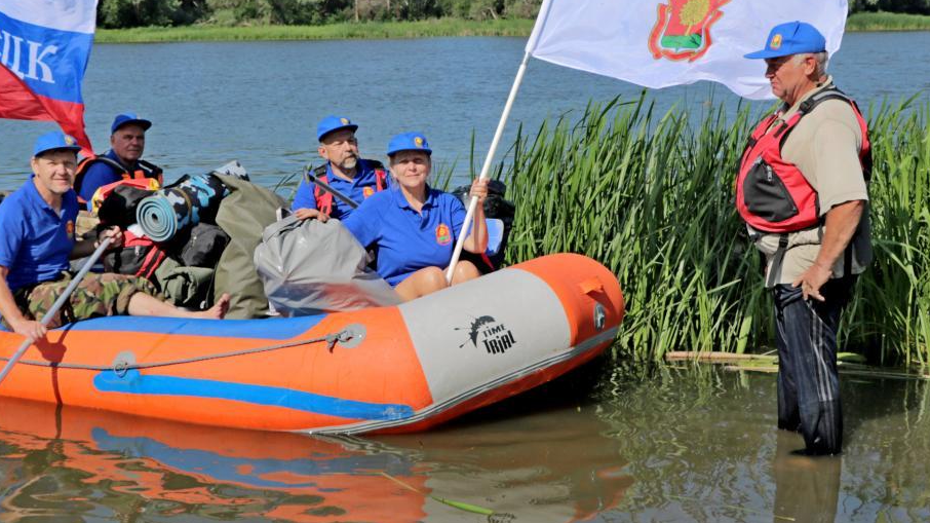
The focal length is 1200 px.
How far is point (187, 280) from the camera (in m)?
6.434
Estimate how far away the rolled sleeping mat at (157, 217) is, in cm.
645.3
